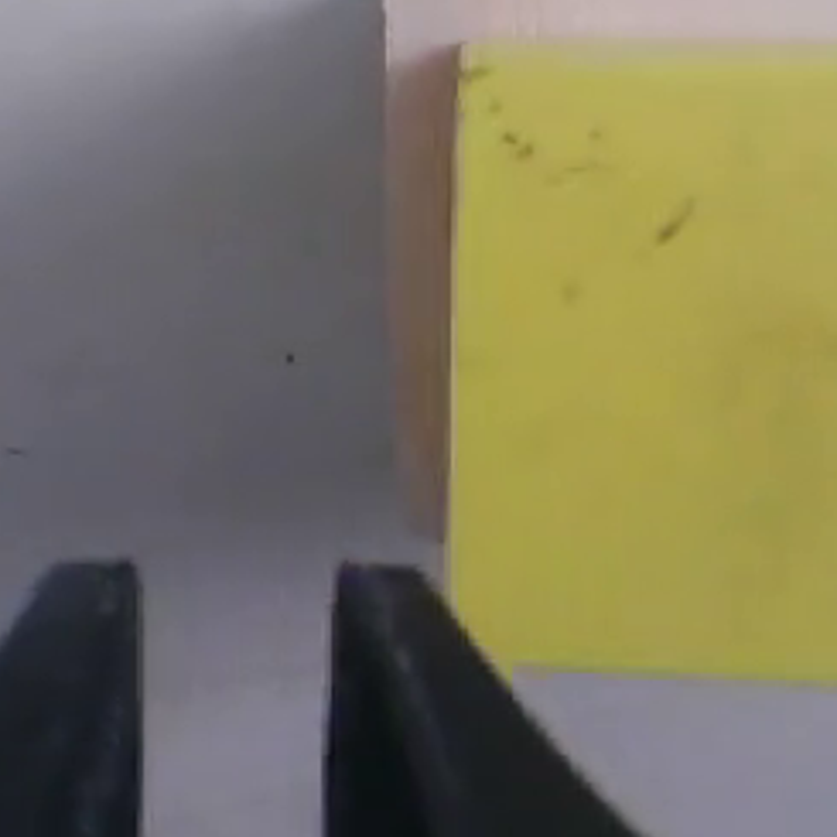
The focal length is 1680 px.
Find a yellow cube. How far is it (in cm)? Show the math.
Position in the image: (797, 302)
Edge pixels: (773, 676), (809, 48)
Apparent size = √((809 − 773)² + (676 − 48)²) = 629 px
Actual size ≈ 6.2 cm
Depth = focal length × actual size / apparent size = 1680 × 6.2 / 629 = 16.6 cm
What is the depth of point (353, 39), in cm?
29.5
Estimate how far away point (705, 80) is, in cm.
15.9
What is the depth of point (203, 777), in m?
0.317
